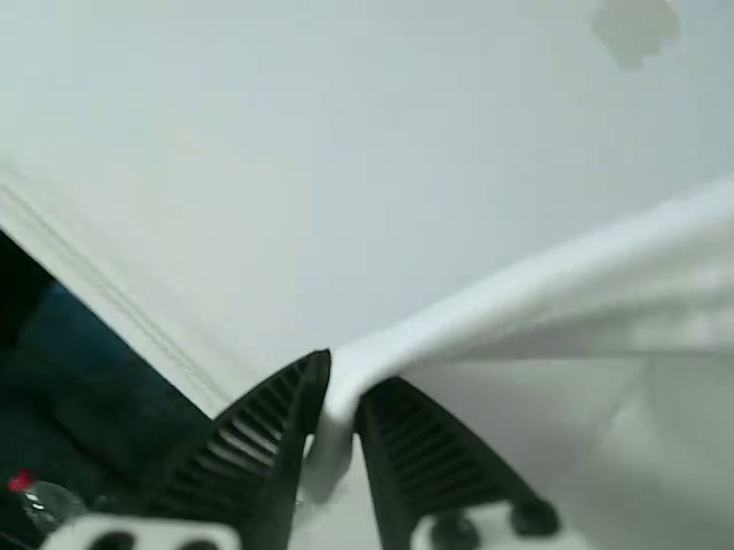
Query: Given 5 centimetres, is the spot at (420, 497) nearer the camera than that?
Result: No
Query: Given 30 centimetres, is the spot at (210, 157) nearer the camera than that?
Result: No
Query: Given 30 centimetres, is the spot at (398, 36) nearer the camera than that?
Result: No
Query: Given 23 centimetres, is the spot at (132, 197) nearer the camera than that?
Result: No
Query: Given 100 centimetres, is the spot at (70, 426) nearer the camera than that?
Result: Yes
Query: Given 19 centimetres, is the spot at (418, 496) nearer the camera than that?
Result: Yes
